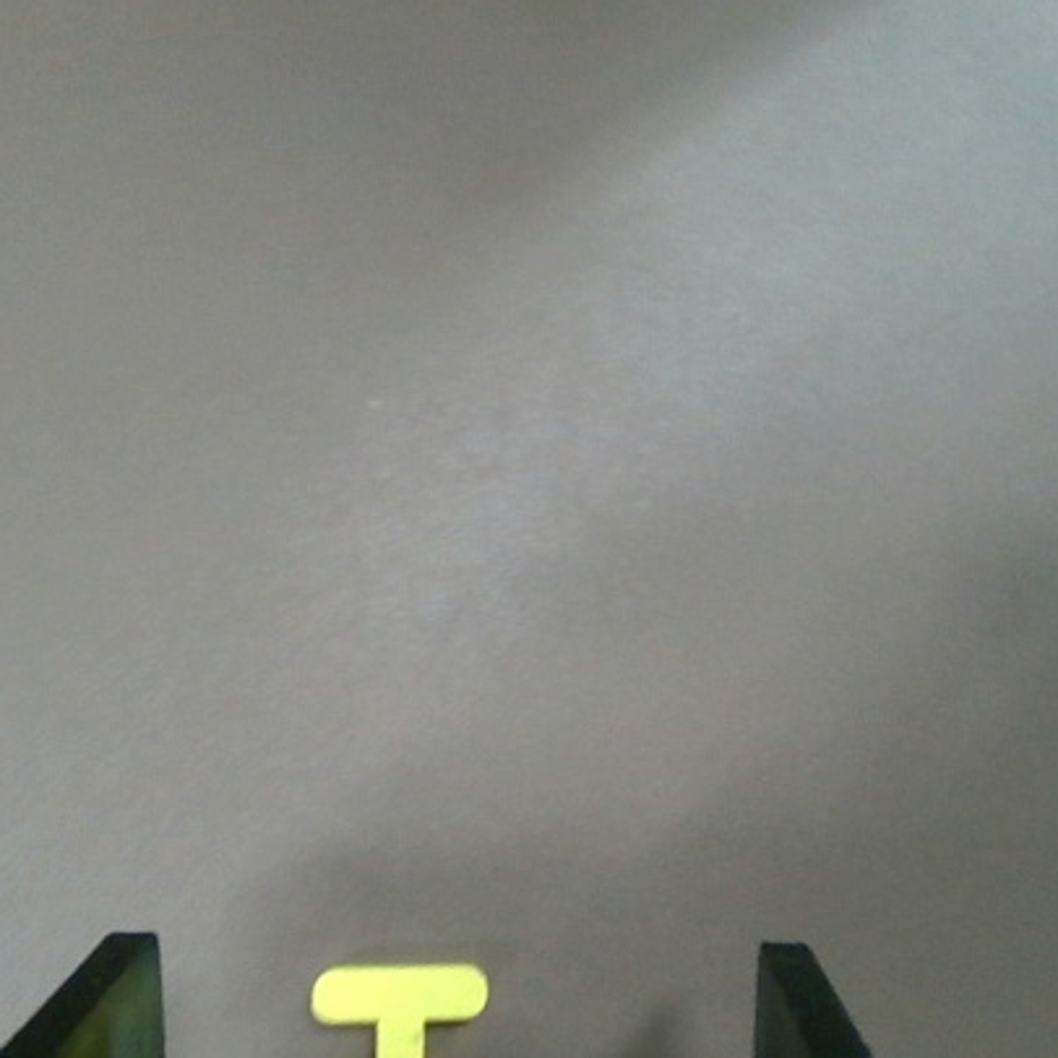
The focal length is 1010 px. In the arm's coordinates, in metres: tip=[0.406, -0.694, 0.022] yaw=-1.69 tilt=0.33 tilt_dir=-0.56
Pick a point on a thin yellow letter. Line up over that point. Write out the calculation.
Thin yellow letter: pixel (402, 1054)
Spot straight below the gripper: (451, 973)
Gap right in the image: about -0.009 m
Gap up in the image: about -0.014 m
Image right, in the arm's axes = (cos(yaw), sin(yaw)) = (cos(-1.69), sin(-1.69)) = (-0.119, -0.993)
Image up, in the arm's axes = (-sin(yaw), cos(yaw)) = (0.993, -0.119)
Move = gap right * image right + gap up * image up = -0.009 * (-0.119, -0.993) + (-0.014) * (0.993, -0.119) = (-0.013, 0.011) m
Goal = tip + move = (0.406, -0.694) + (-0.013, 0.011) = (0.393, -0.683) m
Length of the move = sqrt((-0.013)^2 + 0.011^2) = 0.017 m
Lined up already (within 0.02 m)? 0.017 < 0.02, so yes
